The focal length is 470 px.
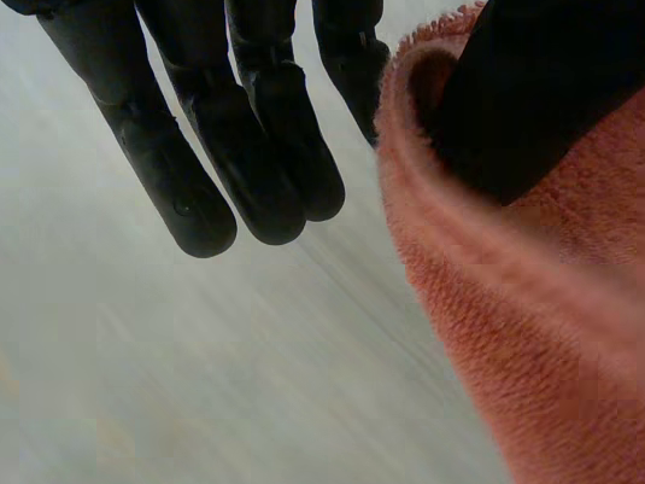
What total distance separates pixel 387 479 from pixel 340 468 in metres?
0.050

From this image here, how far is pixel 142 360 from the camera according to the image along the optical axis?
52.5 cm

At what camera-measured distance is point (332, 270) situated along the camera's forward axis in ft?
1.868

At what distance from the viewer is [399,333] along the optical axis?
543mm

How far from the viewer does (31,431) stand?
0.495m

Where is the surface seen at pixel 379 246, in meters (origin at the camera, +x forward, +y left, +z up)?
(0.582, -0.070, -0.006)

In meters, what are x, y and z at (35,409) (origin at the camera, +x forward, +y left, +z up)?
(0.503, 0.306, -0.179)

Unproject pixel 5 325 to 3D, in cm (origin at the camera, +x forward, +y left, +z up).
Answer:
(53.3, 35.8, -9.4)

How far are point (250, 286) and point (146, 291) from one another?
0.394ft

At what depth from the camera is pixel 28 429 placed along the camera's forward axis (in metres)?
0.496

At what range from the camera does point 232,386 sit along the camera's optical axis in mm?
517

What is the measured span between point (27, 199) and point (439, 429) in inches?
22.03

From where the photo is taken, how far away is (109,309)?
0.543m

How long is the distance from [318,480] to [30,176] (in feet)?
1.652

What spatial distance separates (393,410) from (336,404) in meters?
0.062

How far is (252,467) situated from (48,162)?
451 mm

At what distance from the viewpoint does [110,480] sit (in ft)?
1.575

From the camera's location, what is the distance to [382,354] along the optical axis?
534mm
